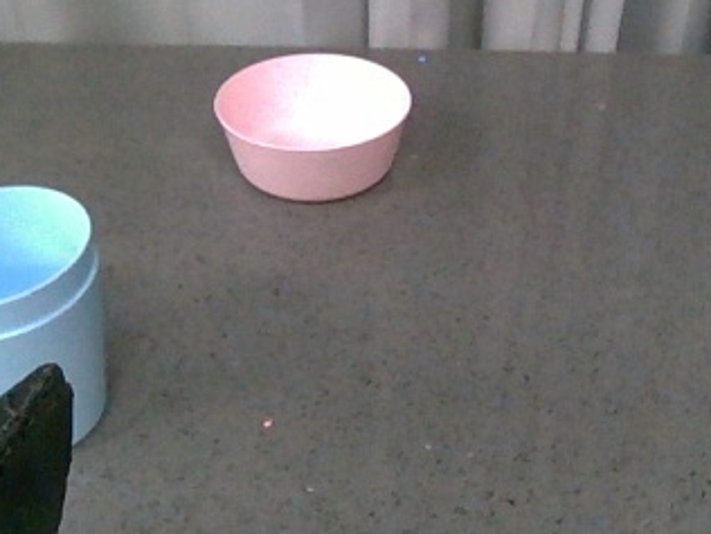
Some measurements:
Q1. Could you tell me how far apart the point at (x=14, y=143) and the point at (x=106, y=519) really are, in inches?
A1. Somewhere around 12.7 inches.

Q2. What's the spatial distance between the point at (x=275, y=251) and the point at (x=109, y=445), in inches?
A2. Around 5.9 inches, point to point.

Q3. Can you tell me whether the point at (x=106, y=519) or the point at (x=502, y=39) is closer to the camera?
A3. The nearer one is the point at (x=106, y=519).

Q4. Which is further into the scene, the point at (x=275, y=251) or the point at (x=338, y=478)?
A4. The more distant is the point at (x=275, y=251).

